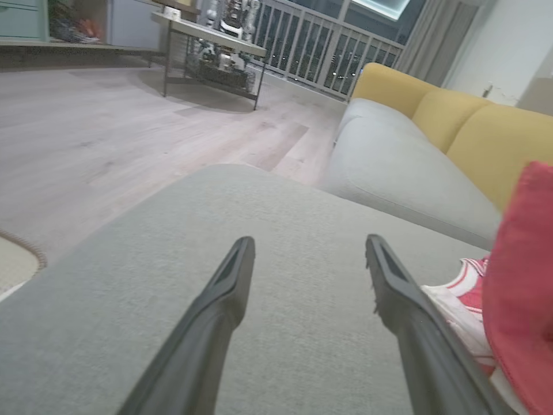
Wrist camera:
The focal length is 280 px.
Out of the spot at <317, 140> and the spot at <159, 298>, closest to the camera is the spot at <159, 298>.
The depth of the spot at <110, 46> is 6.3 ft.
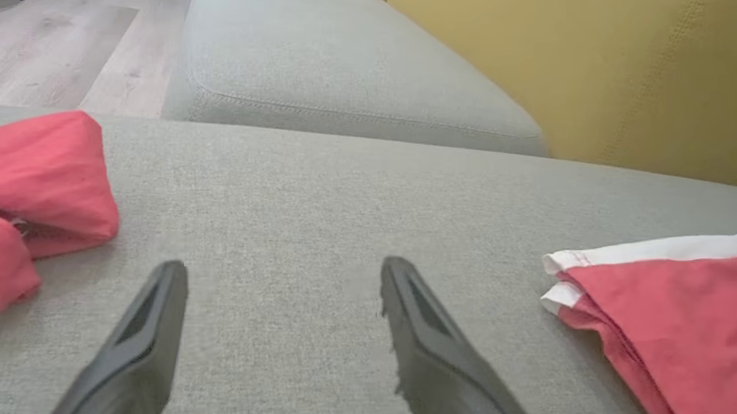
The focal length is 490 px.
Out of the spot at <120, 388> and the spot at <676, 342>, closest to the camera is the spot at <120, 388>.
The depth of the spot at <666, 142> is 2.5 ft.
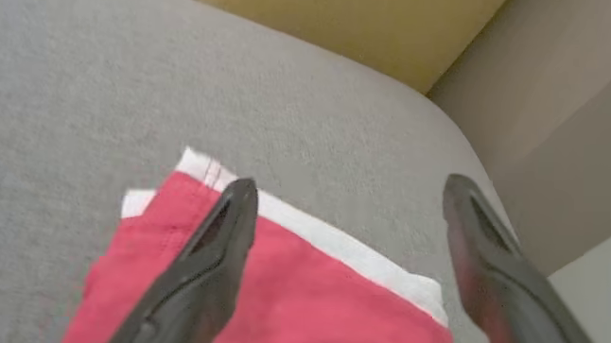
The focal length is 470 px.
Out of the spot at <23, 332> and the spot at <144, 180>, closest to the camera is the spot at <23, 332>.
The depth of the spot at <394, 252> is 1.0 ft.
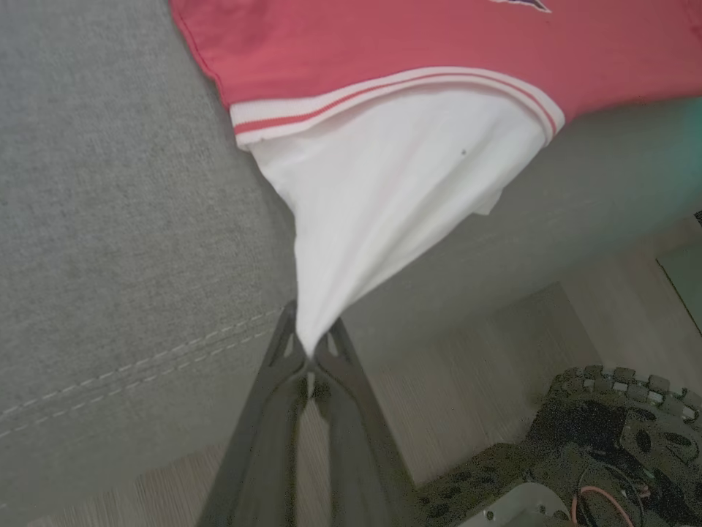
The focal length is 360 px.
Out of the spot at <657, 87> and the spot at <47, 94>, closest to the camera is the spot at <47, 94>.
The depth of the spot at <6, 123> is 0.4 ft.
